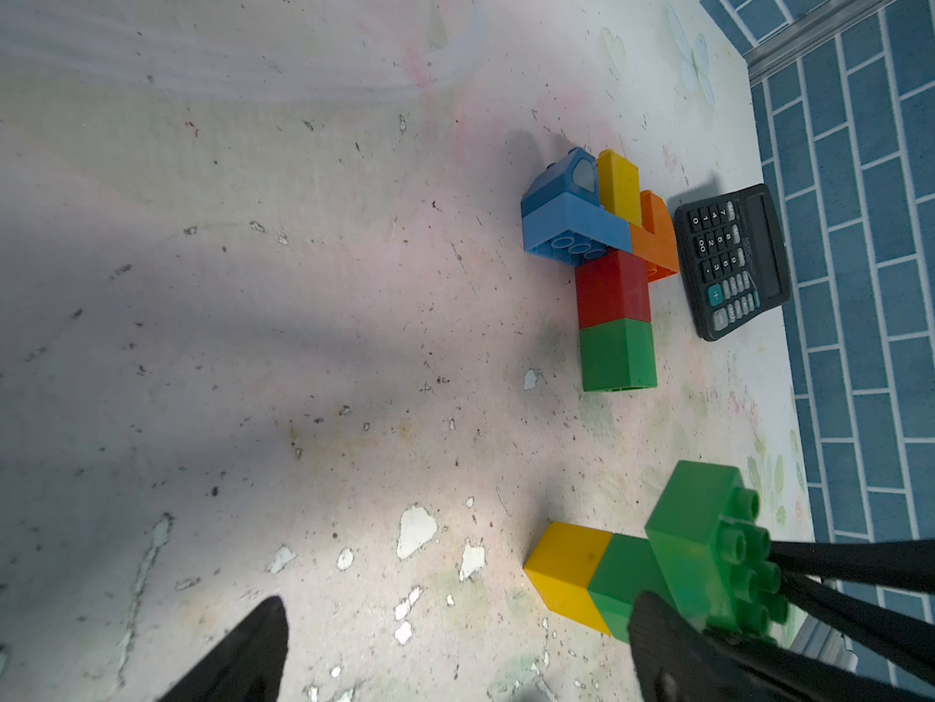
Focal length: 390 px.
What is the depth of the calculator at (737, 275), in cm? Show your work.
Real size ≈ 11.6 cm
Edge pixels: (718, 196), (748, 320)
Size in the image = √((748 - 718)² + (320 - 196)²) = 128 px
Depth = focal length · real size / size in the image = 390 · 11.6 / 128 = 35.3 cm
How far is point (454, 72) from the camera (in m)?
0.210
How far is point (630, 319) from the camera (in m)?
0.232
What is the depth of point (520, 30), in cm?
24.9
